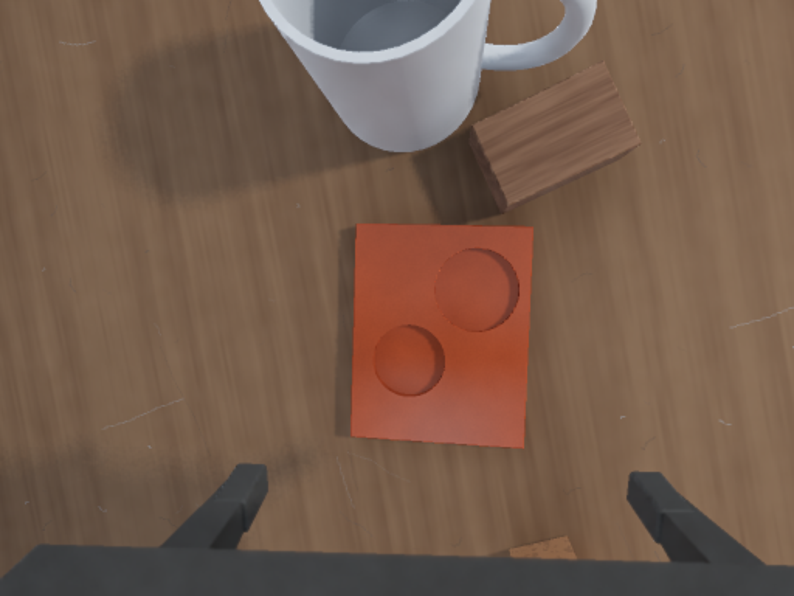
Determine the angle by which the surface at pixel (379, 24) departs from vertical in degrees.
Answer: 90
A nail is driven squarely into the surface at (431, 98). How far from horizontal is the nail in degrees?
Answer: 0
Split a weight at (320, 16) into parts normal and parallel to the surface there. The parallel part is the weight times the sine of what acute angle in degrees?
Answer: 90
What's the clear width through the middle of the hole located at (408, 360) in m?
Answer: 0.035
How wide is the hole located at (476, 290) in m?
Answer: 0.040
